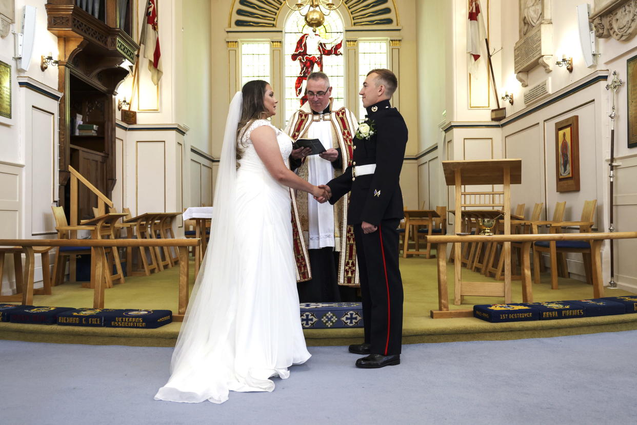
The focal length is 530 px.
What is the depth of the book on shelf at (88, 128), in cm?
735.5
